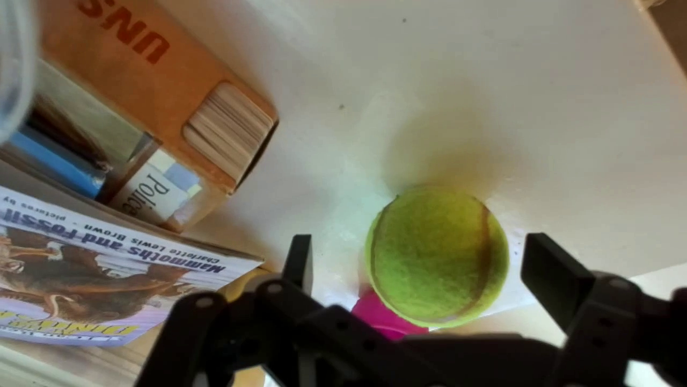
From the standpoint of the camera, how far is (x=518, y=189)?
0.19 m

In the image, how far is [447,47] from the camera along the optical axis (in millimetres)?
146

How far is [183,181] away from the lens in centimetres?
15.2

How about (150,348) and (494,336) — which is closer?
(494,336)

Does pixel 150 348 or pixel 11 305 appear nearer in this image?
pixel 11 305

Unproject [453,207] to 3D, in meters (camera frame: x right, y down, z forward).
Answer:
(0.045, 0.005, 0.164)

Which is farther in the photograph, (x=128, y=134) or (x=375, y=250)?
(x=375, y=250)

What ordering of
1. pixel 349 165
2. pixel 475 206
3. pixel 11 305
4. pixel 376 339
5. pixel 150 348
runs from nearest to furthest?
pixel 376 339
pixel 475 206
pixel 349 165
pixel 11 305
pixel 150 348

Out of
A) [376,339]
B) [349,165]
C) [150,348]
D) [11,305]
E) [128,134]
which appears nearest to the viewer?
[376,339]

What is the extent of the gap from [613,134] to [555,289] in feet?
0.23

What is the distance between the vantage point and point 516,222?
202mm

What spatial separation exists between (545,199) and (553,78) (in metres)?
0.06

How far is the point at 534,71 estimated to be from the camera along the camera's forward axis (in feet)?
0.48

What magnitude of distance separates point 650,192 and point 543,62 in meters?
0.08

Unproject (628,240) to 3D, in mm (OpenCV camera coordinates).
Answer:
(139, 22, 194)

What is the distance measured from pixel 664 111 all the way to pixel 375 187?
0.400ft

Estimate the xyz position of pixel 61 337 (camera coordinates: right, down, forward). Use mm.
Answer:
(-214, 106, 296)

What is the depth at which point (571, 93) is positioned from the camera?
0.486ft

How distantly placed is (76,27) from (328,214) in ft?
0.47

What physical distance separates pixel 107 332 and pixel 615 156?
0.34m

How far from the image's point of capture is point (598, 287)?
0.375 ft

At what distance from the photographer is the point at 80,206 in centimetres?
15.4

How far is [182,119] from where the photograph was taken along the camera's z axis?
0.15 m
